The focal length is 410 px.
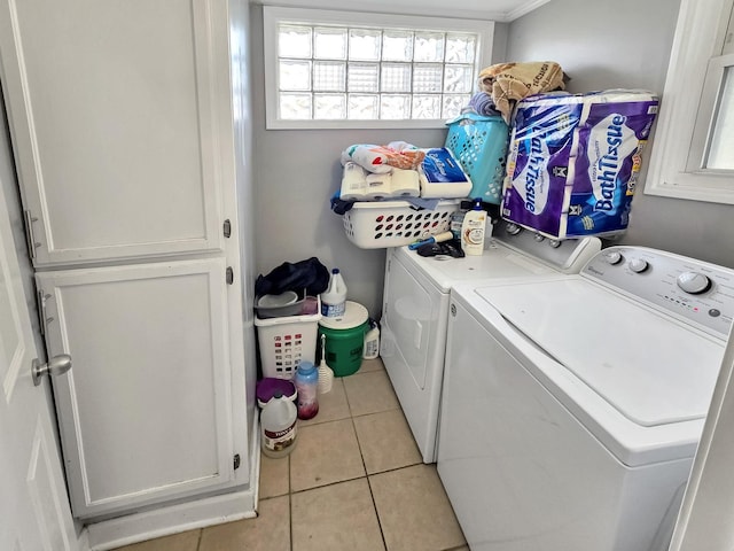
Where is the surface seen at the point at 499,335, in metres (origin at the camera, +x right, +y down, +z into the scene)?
(0.38, 0.17, 1.17)

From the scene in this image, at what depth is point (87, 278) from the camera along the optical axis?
116cm

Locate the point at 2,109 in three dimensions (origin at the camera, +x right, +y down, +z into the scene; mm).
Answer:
(-890, -405, 999)

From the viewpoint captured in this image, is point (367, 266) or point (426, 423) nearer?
point (426, 423)

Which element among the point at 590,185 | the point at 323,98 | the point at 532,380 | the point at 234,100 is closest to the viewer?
the point at 532,380

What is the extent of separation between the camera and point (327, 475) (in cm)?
175

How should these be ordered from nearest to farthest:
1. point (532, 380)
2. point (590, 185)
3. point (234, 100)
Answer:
point (532, 380) < point (234, 100) < point (590, 185)

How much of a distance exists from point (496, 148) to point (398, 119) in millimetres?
655

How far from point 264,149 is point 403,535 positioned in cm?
196

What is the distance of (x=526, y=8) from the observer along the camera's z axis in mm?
2137

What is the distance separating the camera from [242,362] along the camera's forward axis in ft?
4.64

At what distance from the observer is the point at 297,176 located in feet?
7.73

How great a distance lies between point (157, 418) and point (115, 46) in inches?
43.5

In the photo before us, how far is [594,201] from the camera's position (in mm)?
1565

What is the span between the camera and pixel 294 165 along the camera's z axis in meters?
2.33

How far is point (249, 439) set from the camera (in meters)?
1.74

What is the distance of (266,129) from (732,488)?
2.29 metres

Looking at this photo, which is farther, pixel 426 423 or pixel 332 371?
pixel 332 371

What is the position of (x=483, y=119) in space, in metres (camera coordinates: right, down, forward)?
(0.59, -0.78, 2.05)

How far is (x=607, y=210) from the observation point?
1.57 meters

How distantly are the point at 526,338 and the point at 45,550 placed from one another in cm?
113

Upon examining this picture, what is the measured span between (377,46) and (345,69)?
227 millimetres

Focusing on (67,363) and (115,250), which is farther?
(115,250)
